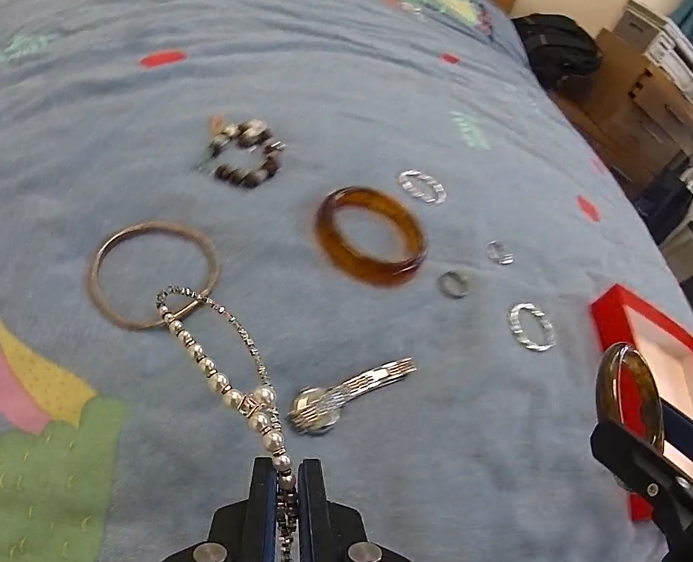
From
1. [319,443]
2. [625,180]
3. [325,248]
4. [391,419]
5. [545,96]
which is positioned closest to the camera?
[319,443]

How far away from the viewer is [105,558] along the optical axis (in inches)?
4.77

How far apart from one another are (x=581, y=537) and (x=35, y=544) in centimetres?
30.7

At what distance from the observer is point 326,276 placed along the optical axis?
0.249 metres

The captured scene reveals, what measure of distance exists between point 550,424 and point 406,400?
11.1cm

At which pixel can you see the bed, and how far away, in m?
[346, 67], 0.471 m

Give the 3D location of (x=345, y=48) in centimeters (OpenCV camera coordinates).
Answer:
(0.9, -32.1, 51.8)

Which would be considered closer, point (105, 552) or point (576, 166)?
point (105, 552)

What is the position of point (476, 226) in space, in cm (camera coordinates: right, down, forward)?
(10.9, -4.9, 34.4)

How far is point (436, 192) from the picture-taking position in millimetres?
351

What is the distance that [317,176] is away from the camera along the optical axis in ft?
0.994

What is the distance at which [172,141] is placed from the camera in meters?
0.276

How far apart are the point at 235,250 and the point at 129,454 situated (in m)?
0.127

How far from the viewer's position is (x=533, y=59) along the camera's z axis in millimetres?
1358

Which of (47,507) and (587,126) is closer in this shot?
(47,507)

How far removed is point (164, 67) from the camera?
0.340 metres

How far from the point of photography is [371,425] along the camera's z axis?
20.6 cm

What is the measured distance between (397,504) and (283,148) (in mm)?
255
